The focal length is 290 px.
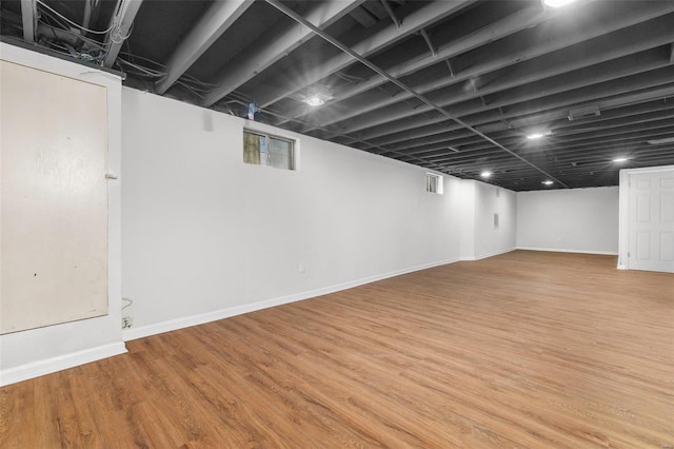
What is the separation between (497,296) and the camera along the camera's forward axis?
4809 mm

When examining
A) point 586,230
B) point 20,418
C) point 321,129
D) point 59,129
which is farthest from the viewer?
point 586,230

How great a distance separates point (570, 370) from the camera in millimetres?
2377

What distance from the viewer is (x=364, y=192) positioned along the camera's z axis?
5.78 m

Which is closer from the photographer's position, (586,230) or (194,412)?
(194,412)

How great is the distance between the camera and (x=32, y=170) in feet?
7.57

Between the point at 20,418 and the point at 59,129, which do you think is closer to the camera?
the point at 20,418

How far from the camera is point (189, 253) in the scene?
345 cm

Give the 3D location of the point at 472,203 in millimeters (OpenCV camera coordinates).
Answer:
(4278, -649, 9086)

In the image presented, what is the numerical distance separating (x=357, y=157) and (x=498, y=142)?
8.72 ft

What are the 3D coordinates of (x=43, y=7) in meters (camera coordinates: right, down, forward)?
(-2.32, -1.71, 2.27)

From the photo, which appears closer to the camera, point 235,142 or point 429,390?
point 429,390

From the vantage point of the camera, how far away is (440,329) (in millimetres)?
3324

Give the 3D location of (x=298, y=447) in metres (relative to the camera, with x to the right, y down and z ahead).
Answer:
(-0.21, 1.21, 1.56)

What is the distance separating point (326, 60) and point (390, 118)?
159 cm

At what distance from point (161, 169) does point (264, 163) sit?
4.69ft

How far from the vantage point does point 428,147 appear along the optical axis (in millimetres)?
5926

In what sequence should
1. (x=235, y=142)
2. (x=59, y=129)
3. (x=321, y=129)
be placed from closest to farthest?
(x=59, y=129) < (x=235, y=142) < (x=321, y=129)

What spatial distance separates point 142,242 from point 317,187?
2654 mm

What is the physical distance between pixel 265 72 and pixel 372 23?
1.37 metres

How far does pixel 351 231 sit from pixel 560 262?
24.3 feet

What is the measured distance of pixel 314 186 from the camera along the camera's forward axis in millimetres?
4852

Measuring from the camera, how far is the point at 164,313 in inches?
128
